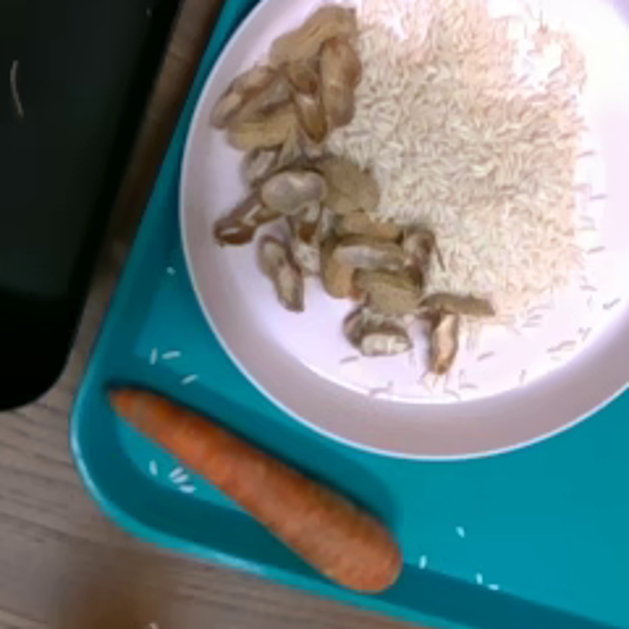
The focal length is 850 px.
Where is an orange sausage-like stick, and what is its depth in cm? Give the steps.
Pixel: (339, 538)
Opposite edges: (116, 391), (398, 579)
Size in pixels = √((398 − 116)² + (579 − 391)²) = 339 px
Physical size ≈ 12.6 cm
Depth = focal length × physical size / size in pixels = 850 × 12.6 / 339 = 31.6 cm
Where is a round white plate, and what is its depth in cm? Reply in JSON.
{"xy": [543, 373], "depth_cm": 32.2}
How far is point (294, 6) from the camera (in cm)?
27.2
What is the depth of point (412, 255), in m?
0.286
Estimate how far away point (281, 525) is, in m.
0.306
